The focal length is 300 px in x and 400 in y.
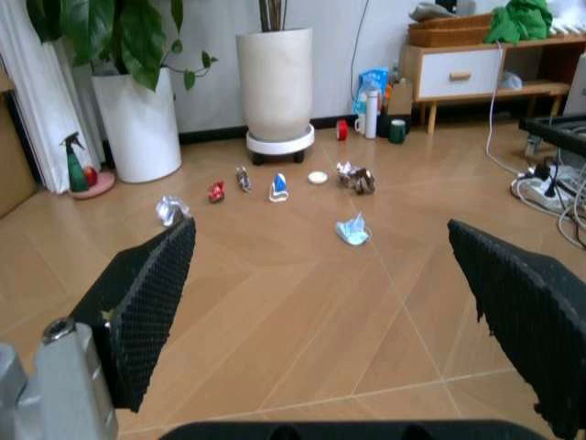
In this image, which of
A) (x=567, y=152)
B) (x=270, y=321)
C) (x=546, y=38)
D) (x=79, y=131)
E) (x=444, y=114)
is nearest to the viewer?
(x=270, y=321)

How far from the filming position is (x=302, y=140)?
157.0 cm

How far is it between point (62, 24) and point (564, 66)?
8.831 ft

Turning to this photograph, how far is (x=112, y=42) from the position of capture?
51.17 inches

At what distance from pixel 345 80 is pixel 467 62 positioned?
0.71 meters

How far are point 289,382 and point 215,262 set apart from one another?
1.488 feet

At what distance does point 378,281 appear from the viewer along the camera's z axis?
88.1cm

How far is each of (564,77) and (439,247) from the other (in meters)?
1.65

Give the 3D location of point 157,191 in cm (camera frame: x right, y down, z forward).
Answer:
(-66.7, -11.3, 144.6)

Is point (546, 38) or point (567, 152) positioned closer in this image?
point (567, 152)

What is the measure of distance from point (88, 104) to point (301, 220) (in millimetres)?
1341

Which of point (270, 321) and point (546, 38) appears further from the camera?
point (546, 38)

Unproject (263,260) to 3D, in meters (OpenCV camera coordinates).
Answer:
(-0.096, 0.098, 0.989)

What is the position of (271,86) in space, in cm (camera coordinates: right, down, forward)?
(-10.0, -49.3, 143.4)

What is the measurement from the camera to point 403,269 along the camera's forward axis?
0.92 m

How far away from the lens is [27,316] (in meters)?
0.85

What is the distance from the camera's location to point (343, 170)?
134.6 cm

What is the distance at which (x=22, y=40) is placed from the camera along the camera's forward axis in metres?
1.27

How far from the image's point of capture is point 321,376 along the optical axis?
66.1 cm

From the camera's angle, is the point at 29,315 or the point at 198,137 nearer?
the point at 29,315

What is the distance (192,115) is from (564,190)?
6.411ft

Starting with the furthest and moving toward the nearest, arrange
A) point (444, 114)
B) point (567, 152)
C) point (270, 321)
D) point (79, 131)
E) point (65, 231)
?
point (444, 114) → point (79, 131) → point (567, 152) → point (65, 231) → point (270, 321)

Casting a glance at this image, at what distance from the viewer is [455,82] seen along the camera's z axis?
171.0cm
